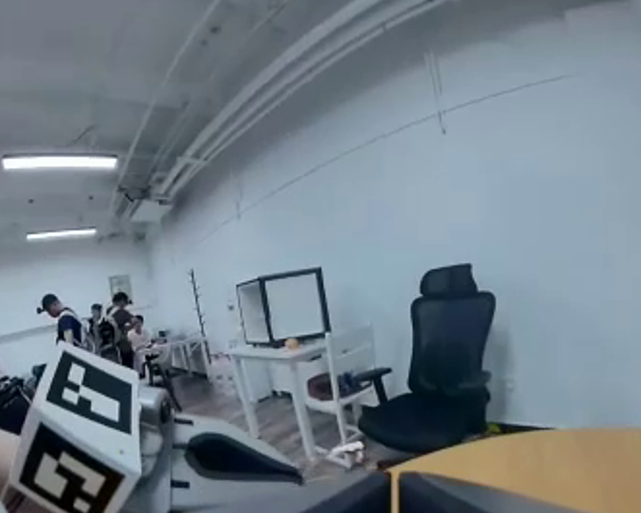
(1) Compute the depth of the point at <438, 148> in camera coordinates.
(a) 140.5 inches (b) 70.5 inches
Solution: (b) 70.5 inches
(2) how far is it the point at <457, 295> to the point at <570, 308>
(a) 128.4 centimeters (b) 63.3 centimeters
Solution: (b) 63.3 centimeters
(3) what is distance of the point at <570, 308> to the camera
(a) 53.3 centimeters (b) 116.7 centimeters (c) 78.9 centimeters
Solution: (b) 116.7 centimeters
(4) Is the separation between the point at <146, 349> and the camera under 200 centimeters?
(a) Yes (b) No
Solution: (b) No
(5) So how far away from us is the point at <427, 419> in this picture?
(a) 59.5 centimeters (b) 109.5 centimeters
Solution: (b) 109.5 centimeters
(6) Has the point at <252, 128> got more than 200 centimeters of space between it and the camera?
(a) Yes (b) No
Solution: (a) Yes
